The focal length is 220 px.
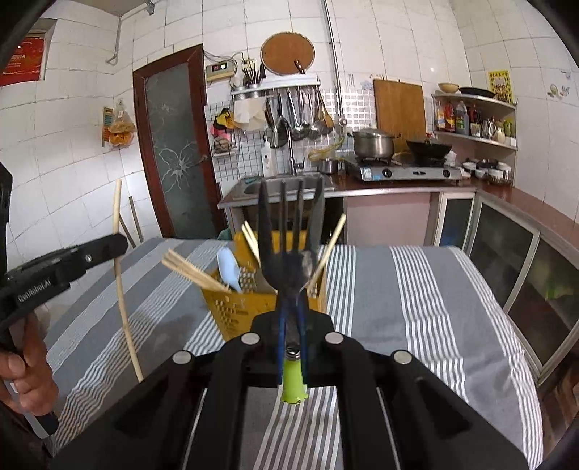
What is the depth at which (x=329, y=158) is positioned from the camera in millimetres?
1434

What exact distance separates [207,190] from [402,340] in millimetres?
1618

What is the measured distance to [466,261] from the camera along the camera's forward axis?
0.41 meters

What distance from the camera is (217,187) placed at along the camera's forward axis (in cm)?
158.2

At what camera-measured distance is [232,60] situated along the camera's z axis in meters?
1.12

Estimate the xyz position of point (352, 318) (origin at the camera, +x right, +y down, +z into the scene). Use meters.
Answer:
(0.104, 0.135, 0.345)

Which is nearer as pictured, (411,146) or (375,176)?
(375,176)

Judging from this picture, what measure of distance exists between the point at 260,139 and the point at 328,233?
2.602ft

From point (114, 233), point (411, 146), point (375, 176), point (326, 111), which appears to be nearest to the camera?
point (114, 233)

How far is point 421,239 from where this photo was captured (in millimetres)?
1218

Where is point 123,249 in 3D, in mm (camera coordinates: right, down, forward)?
(-133, 9, 142)

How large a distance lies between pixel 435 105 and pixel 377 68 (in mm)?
562

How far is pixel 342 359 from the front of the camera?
2.67 inches

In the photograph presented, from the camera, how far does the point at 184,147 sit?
57.02 inches

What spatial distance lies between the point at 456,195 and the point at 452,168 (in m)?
0.17

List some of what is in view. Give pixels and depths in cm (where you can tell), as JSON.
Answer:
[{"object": "yellow caddy", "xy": [232, 311], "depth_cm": 26.5}, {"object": "fork", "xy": [292, 269]}]

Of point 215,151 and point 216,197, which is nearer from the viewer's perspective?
point 215,151

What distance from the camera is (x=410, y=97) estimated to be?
1237 millimetres
